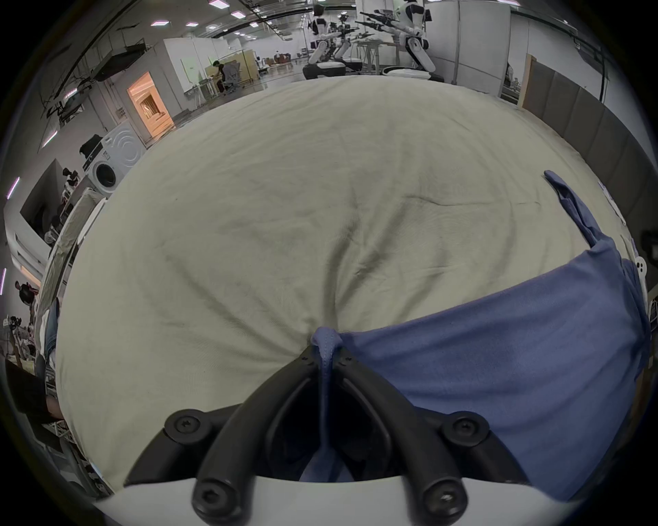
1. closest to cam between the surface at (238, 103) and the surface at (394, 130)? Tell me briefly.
The surface at (394, 130), it seems.
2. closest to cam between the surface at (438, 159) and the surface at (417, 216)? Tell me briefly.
The surface at (417, 216), it seems.
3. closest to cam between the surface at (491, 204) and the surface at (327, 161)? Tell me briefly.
The surface at (491, 204), it seems.
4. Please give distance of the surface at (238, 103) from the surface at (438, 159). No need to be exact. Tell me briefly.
About 66 cm.
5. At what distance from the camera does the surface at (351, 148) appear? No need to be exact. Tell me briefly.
Depth: 18 cm.
